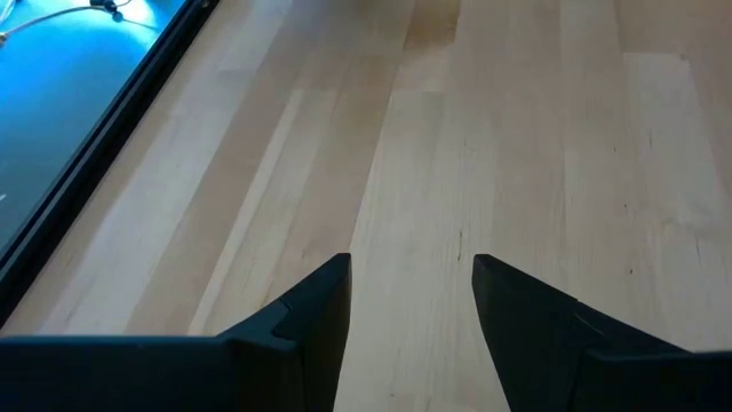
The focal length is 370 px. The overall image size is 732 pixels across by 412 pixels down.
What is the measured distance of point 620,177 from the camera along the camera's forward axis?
0.252 m

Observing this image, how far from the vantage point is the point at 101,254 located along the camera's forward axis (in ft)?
0.934

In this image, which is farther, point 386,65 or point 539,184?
point 386,65

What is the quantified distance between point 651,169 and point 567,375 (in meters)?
0.255

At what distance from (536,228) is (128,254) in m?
0.298

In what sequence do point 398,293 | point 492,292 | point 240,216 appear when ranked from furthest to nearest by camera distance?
point 240,216 → point 398,293 → point 492,292

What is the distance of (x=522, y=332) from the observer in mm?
77

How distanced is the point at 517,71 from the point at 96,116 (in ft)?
1.327

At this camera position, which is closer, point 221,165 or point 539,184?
point 539,184

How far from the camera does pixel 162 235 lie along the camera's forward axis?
0.936 feet

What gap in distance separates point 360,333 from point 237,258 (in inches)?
4.18

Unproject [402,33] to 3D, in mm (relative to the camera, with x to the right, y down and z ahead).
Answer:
(32, -172, 361)

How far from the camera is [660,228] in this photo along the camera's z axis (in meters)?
0.231

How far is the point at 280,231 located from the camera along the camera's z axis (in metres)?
0.272

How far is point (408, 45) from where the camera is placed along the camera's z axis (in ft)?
1.155

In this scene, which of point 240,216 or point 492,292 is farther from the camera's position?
point 240,216

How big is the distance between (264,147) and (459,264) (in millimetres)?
188

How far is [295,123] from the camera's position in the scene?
1.061ft

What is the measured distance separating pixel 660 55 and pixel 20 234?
20.88 inches

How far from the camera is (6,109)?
39.1 cm

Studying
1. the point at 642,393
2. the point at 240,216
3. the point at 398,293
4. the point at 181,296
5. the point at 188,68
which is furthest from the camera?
the point at 188,68

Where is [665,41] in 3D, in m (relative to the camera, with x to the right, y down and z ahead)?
(0.247, -0.140, 0.306)

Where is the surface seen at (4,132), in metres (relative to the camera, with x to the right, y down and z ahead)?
(-0.370, -0.079, 0.372)
